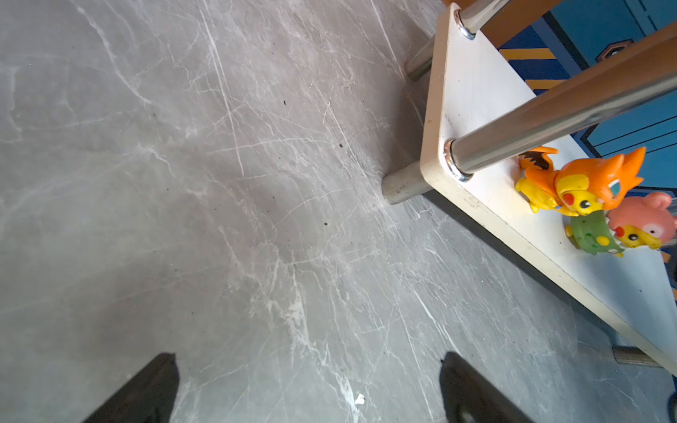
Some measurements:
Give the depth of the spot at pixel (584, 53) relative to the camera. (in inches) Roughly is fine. 20 in
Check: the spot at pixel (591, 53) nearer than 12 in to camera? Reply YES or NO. NO
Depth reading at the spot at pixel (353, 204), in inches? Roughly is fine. 9 in
